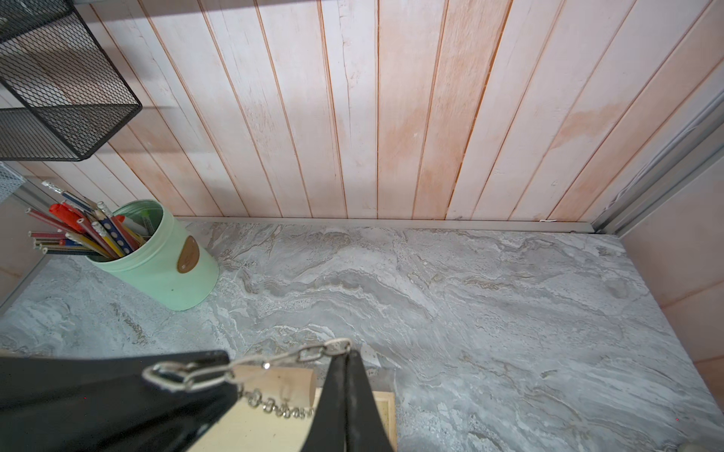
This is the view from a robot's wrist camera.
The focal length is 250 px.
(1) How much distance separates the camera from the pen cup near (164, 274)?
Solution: It's roughly 36.7 centimeters from the lens.
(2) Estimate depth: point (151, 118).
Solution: Point (151, 118) sits about 40.9 centimeters away.
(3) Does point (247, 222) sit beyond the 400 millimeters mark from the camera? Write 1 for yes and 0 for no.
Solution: 1
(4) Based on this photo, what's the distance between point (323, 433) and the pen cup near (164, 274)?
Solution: Around 40.3 centimeters, point to point.
